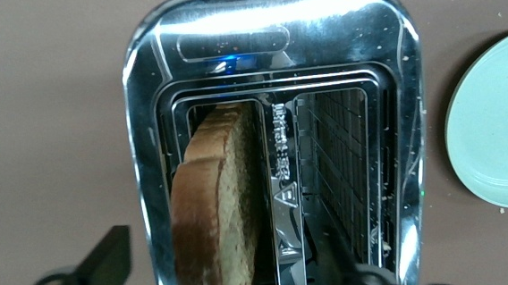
<question>For someone facing the camera, would it be right to tell them the bread slice near (215, 197) is on their right compared to the toaster near (318, 50)?
Options: yes | no</question>
<answer>yes</answer>
<question>Would a left-to-right scan of this photo reach the bread slice near (215, 197) before the toaster near (318, 50)?
Options: no | yes</question>
<answer>yes</answer>
